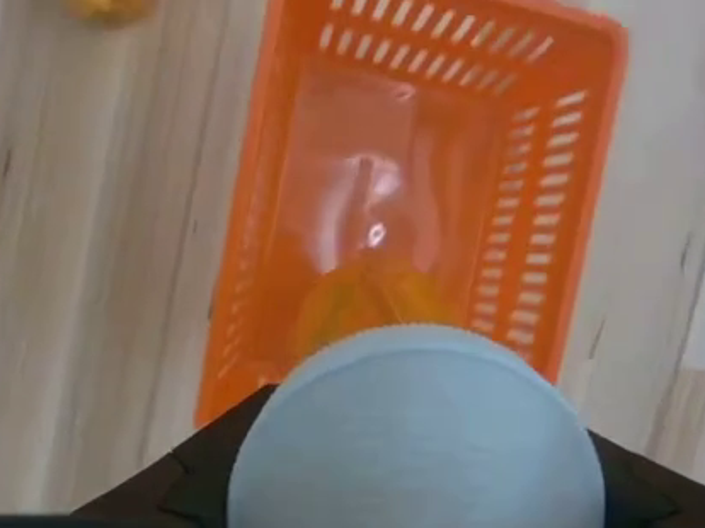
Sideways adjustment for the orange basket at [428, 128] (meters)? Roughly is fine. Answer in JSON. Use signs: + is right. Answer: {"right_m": 0.03}
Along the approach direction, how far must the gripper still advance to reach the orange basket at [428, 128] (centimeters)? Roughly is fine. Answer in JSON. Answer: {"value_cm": 13}
